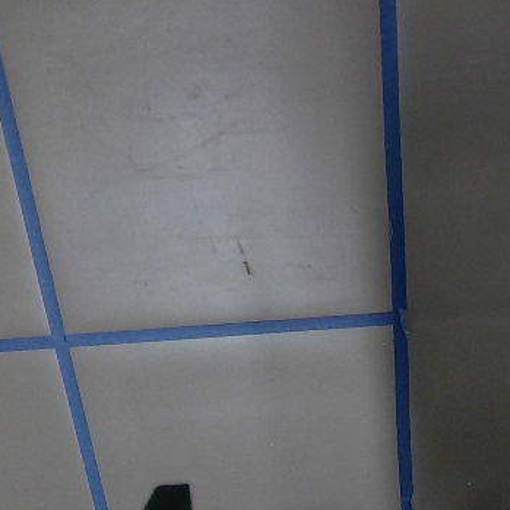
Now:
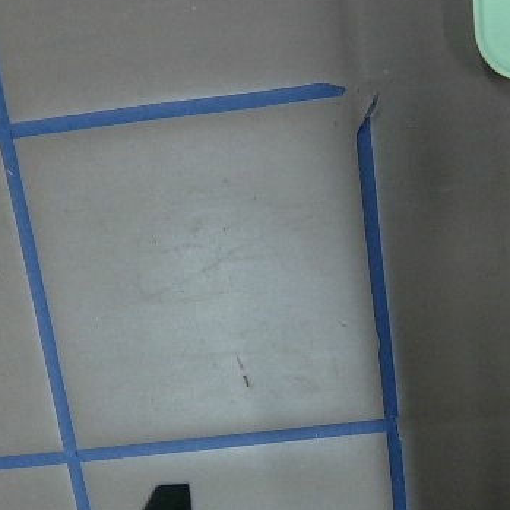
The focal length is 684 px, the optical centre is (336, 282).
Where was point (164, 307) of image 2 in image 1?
[158, 183]
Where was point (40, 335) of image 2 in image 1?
[21, 210]
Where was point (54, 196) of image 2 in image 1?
[33, 51]
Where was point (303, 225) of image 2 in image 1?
[314, 96]
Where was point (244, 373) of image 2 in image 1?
[245, 259]
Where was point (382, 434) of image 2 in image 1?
[388, 327]
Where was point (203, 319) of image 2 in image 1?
[202, 198]
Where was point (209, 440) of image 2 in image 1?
[206, 328]
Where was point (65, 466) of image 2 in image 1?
[52, 352]
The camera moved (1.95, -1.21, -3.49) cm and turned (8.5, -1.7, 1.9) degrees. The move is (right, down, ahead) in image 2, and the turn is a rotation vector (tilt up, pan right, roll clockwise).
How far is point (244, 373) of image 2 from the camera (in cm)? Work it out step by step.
In image 1: (245, 259)
Lens distortion: small
Without the rotation = (245, 259) rotated by (-8.5, 1.7, -1.9) degrees = (266, 363)
Parallax in x = 266 − 244 = 22 px
Pixels from centre = 266 − 336 = -70 px
Depth = (focal length × move right − pixels from centre × move ahead) / parallax = (684 × 1.95 − (-70) × (-3.49)) / 22 = (1333.8 − 244.3) / 22 = 1089.5 / 22 = 49.5 cm
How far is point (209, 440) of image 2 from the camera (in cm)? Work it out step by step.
In image 1: (206, 328)
Lens distortion: small
Without the rotation = (206, 328) rotated by (-8.5, 1.7, -1.9) degrees = (228, 435)
Parallax in x = 228 − 209 = 19 px
Pixels from centre = 228 − 336 = -108 px
Depth = (focal length × move right − pixels from centre × move ahead) / parallax = (684 × 1.95 − (-108) × (-3.49)) / 19 = (1333.8 − 376.92) / 19 = 956.88 / 19 = 50.4 cm
